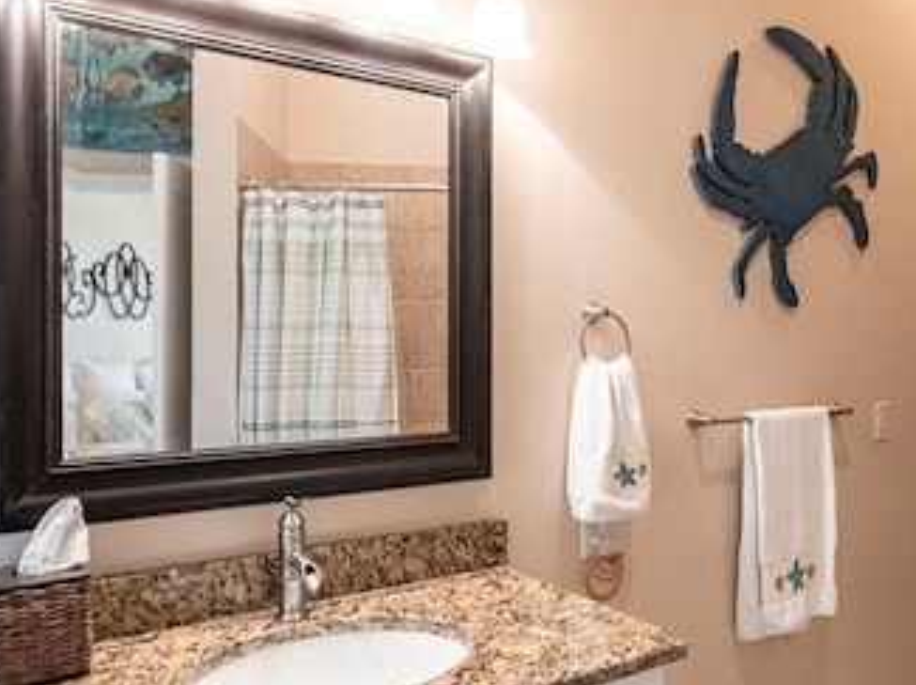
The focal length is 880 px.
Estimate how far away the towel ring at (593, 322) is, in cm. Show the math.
Opposite edges: (588, 302), (588, 357)
Actual size ≈ 12.6 cm
Apparent size = 357 - 302 = 55 px
Distance from the camera = focal length × actual size / apparent size = 880 × 12.6 / 55 = 201.6 cm
